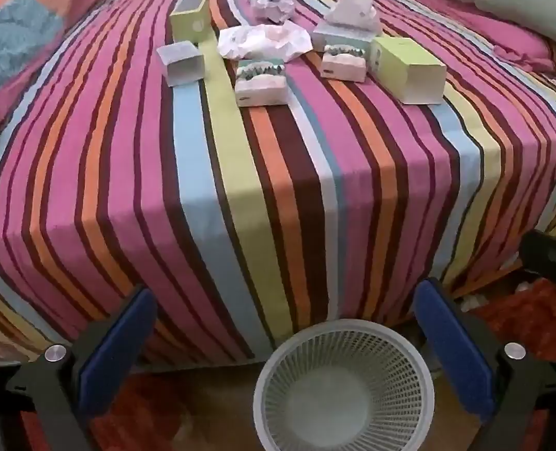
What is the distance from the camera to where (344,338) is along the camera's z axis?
0.47 metres

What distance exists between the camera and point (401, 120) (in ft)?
0.96

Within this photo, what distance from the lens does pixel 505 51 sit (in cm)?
42.5

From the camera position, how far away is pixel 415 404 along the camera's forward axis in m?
0.39

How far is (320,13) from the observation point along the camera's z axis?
48.5 cm

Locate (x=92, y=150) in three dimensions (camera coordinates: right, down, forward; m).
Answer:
(-0.190, -0.073, 0.279)

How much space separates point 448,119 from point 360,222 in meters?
0.16

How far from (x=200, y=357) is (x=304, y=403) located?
0.26 meters

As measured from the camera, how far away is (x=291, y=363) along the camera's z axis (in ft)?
1.54

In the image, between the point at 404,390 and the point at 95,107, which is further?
the point at 404,390

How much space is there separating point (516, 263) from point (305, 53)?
57.1 centimetres

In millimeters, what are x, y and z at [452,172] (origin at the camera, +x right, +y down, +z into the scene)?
(175, -51, 281)

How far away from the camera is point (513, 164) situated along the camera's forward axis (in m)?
0.29

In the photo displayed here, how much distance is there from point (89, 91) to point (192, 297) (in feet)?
0.99

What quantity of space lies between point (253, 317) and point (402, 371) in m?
0.26

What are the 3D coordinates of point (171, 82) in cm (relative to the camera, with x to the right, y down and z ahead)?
(-12.4, -16.3, 32.7)

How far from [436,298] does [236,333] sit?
1.098 ft

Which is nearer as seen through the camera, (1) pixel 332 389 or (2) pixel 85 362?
(2) pixel 85 362

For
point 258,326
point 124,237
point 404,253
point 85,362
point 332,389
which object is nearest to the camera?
point 85,362

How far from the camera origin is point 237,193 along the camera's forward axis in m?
0.26

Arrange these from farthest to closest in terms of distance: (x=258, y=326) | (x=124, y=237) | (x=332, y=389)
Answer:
(x=332, y=389) > (x=258, y=326) > (x=124, y=237)

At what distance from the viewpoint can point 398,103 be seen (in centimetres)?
30.7

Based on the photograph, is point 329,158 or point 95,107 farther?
point 95,107
